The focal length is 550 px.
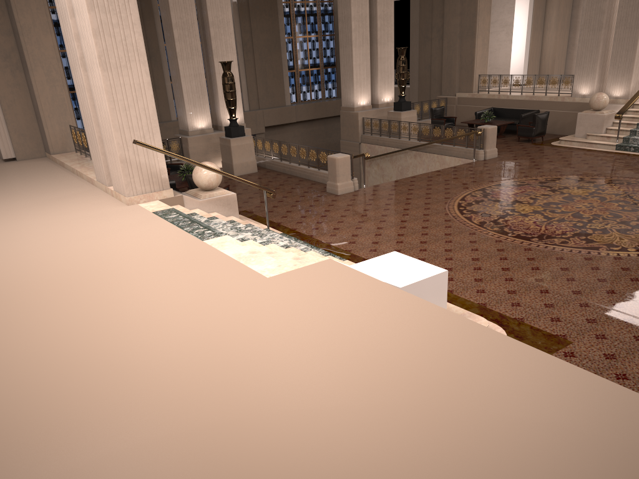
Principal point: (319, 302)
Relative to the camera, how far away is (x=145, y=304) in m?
5.04

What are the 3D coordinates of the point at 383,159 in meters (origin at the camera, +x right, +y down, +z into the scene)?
(2.04, -4.54, 17.49)

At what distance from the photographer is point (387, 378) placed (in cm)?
368

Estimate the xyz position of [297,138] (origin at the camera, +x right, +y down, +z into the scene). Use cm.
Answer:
(-99, -753, 2516)

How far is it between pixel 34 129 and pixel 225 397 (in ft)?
39.9

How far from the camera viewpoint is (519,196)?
11097 millimetres

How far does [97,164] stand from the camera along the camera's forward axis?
9.30 meters

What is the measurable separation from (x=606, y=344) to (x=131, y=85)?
708 centimetres

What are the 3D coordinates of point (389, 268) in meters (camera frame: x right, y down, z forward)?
(0.74, -0.36, 5.86)

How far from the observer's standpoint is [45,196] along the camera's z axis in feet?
30.7

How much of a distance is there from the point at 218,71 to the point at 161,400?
13510 mm

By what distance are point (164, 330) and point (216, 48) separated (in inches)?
496

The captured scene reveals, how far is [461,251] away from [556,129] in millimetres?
11276

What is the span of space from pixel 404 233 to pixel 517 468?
689 cm

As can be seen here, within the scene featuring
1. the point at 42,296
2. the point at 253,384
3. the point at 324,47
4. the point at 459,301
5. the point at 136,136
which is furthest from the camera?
the point at 324,47

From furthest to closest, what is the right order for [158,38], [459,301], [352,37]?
[158,38] → [352,37] → [459,301]

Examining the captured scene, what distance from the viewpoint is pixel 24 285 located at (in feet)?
18.5

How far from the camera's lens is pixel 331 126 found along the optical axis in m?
26.0

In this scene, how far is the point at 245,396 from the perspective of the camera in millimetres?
3592

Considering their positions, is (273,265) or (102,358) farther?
(273,265)

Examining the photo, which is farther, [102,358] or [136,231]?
[136,231]

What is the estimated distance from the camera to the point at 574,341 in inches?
230

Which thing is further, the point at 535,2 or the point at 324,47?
the point at 324,47
